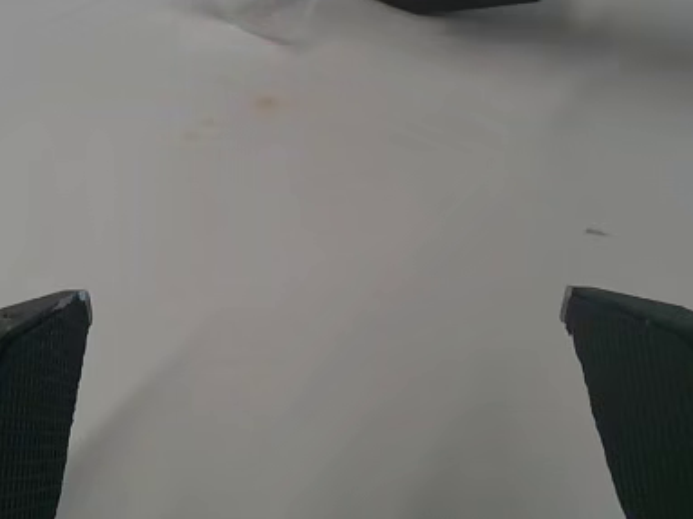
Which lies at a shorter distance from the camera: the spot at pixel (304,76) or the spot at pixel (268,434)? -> The spot at pixel (268,434)
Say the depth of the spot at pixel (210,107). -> ~24.5 centimetres
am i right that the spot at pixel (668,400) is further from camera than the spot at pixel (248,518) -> No
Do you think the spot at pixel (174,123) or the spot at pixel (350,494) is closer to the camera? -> The spot at pixel (350,494)
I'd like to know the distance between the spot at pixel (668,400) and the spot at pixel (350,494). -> ~7.9 centimetres
